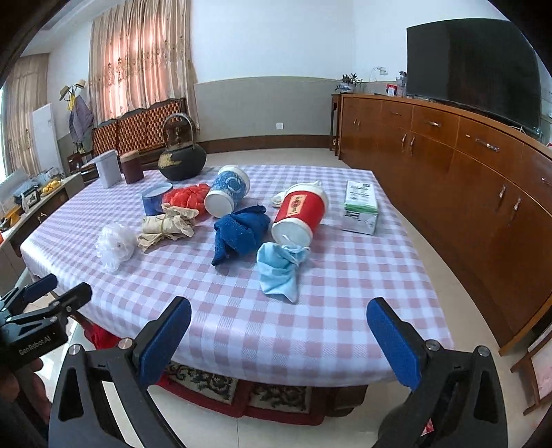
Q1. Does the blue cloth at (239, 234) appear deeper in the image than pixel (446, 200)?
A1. No

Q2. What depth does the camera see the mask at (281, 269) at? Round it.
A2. 9 inches or so.

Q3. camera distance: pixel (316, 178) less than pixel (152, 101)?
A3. Yes

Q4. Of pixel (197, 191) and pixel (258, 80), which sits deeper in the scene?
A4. Pixel (258, 80) is the more distant one.

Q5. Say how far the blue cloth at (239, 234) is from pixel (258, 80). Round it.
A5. Looks like 101 inches.

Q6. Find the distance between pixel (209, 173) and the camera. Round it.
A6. 22 inches or so.

